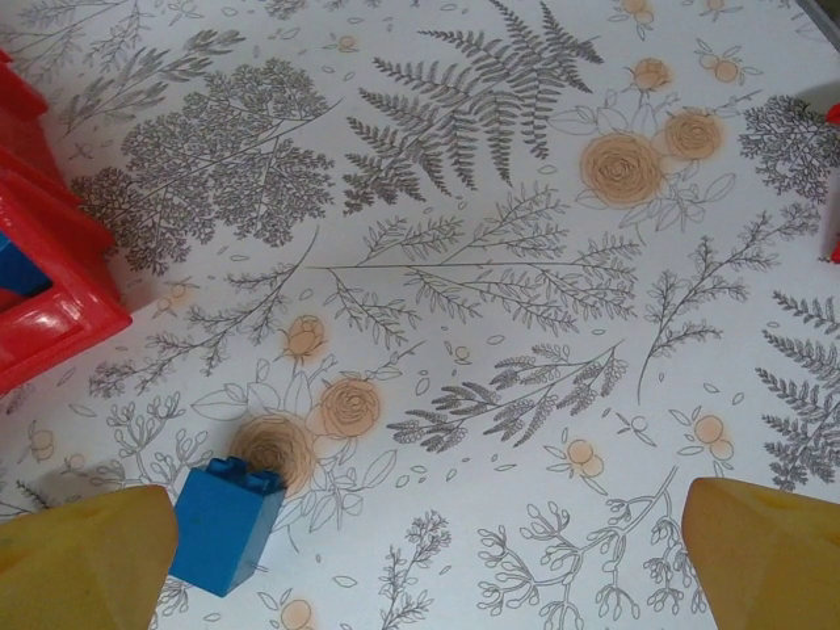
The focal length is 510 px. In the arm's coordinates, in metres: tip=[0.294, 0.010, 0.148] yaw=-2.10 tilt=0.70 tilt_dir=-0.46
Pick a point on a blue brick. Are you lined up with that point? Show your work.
Blue brick: at (227, 525)
Where the gripper would land if lowered vertically: (446, 476)
Error right in the image ≈ -0.081 m
Error up in the image ≈ -0.015 m
Image right, in the arm's axes = (cos(yaw), sin(yaw)) = (cos(-2.10), sin(-2.10)) = (-0.505, -0.863)
Image up, in the arm's axes = (-sin(yaw), cos(yaw)) = (0.863, -0.505)
Move = error right * image right + error up * image up = -0.081 * (-0.505, -0.863) + (-0.015) * (0.863, -0.505) = (0.028, 0.077) m
Goal = tip + move = (0.294, 0.010) + (0.028, 0.077) = (0.322, 0.087) m
Distance to move = sqrt(0.028^2 + 0.077^2) = 0.082 m
Lined up (within 0.02 m)? 0.082 >= 0.02, so no
